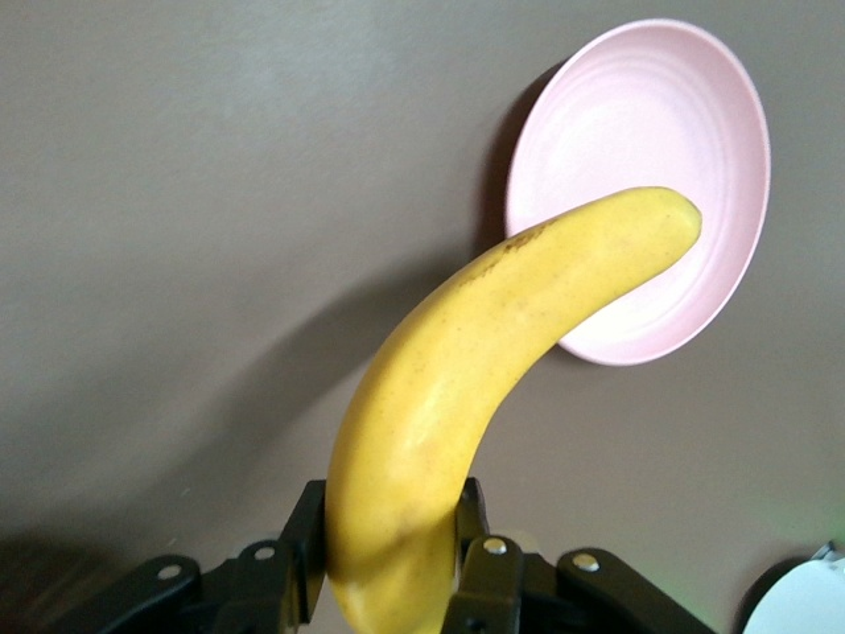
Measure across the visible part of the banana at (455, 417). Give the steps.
Real size ≈ 13.8 cm
Edges: (337, 598), (599, 200)
Size in the image = √((599 - 337)² + (598 - 200)²) = 476 px
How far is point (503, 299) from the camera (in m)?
0.142
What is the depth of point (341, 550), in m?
0.129
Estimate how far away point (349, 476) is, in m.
0.129
